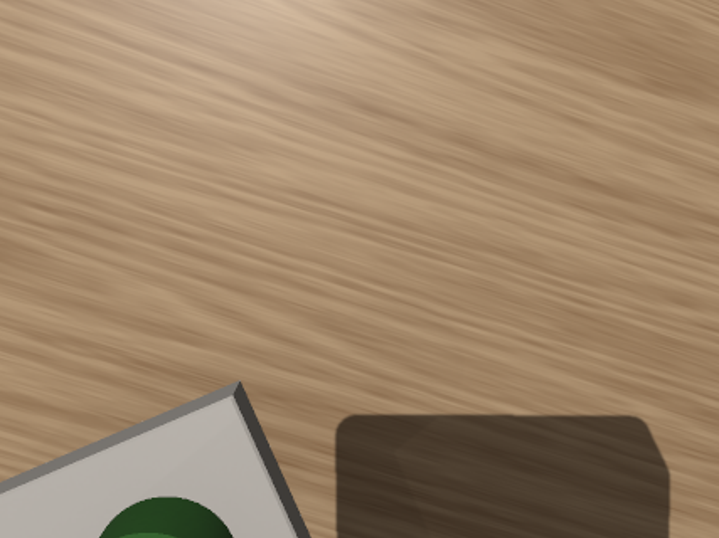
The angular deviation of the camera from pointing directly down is 8°.
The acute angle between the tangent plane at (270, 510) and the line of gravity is 89°.
